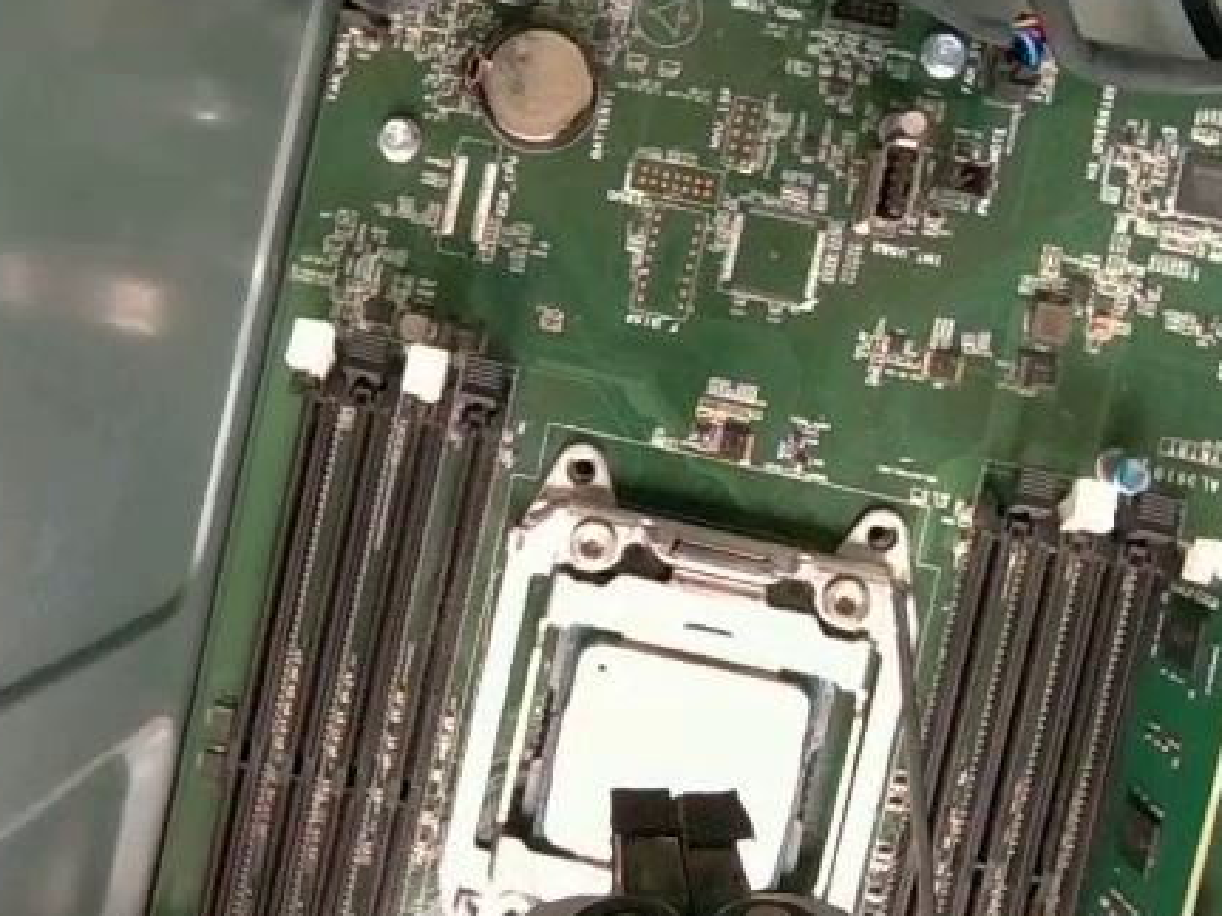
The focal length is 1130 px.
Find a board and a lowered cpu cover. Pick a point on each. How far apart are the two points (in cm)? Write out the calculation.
Board: pixel (625, 350), depth ≈ 20.6 cm
Lowered cpu cover: pixel (693, 568), depth ≈ 19.9 cm
Offset in the image plane ≈ 4.1 cm
Depth offset = 20.6 − 19.9 = 0.7 cm
Total distance = √(offset in the image plane² + depth offset²) = √(4.1² + 0.7²) = 4.2 cm
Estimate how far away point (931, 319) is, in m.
0.203
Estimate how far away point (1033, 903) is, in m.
0.200
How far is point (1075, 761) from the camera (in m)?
0.199
